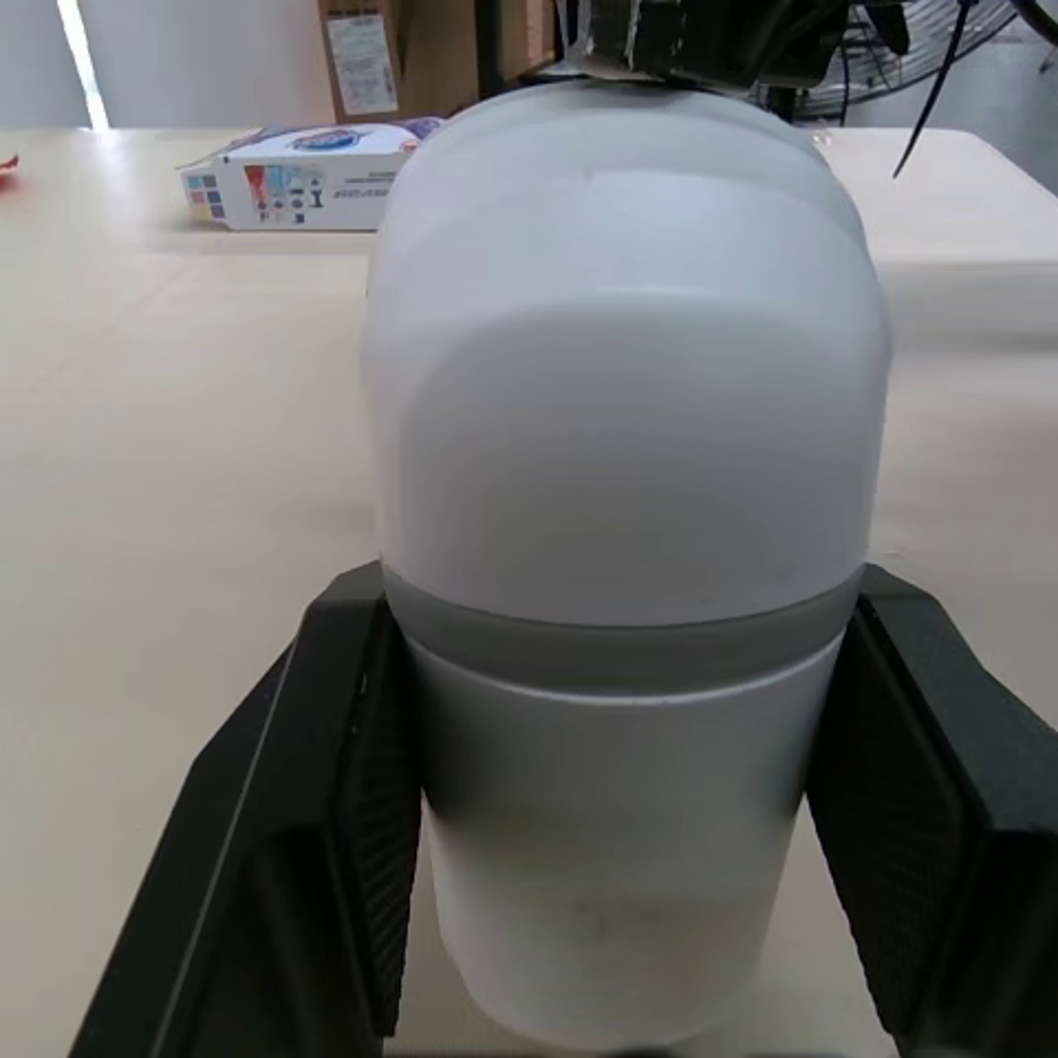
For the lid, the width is 0.042 m.
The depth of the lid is 0.059 m.
